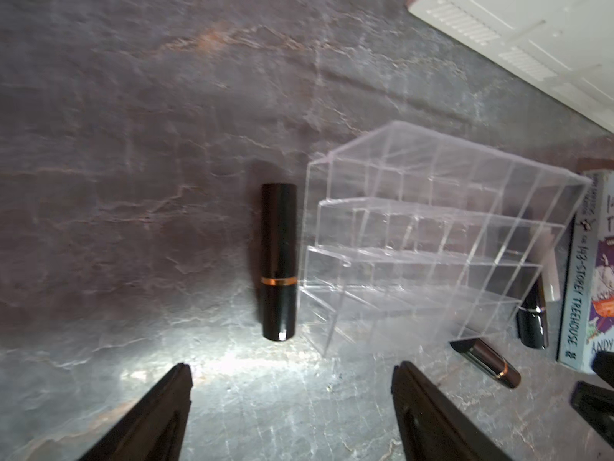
Could you check which is nearer to the camera, pixel [316, 370] or pixel [166, 191]?

pixel [166, 191]

Depth reading at pixel [290, 79], in millimeters? Leave out the unit.

149

Distance of pixel [282, 156] from the lens, in millimeters? Leave out the unit.

150

How far away does pixel [471, 135] sit from the point where this was shot, in millimeters? Leave out the unit.

219

When you look at this photo, can you tell me which of the two, pixel [558, 377] or pixel [23, 176], is positioned farther away from the camera that took it?

pixel [558, 377]

